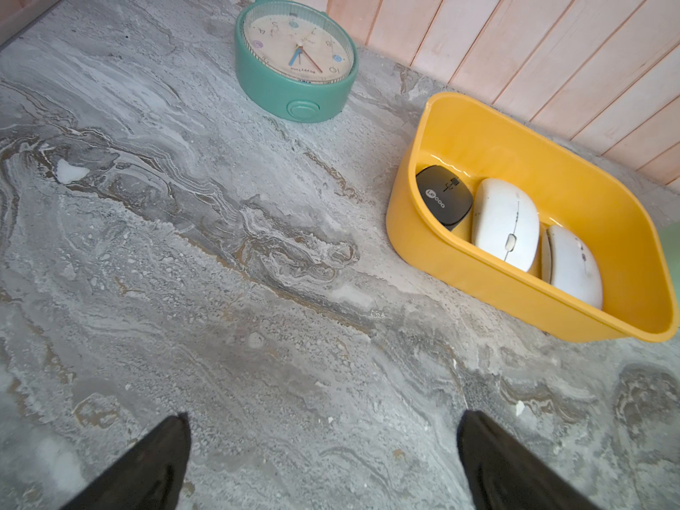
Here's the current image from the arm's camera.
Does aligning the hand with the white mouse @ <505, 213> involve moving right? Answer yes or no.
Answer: Yes
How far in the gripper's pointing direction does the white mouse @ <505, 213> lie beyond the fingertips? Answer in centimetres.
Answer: 18.7 cm
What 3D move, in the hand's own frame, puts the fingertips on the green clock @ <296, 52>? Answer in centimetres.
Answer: Left: 2.8 cm, up: 13.3 cm, forward: 27.3 cm
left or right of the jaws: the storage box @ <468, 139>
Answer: Right
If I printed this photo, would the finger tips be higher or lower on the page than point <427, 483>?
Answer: Higher
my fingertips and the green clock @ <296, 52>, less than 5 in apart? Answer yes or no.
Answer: No
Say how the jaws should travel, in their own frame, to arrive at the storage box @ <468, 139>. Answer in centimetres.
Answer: Right: 14.5 cm, up: 6.1 cm, forward: 24.4 cm
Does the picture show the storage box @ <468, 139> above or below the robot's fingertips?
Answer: Above
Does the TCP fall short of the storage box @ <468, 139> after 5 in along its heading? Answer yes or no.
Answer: Yes
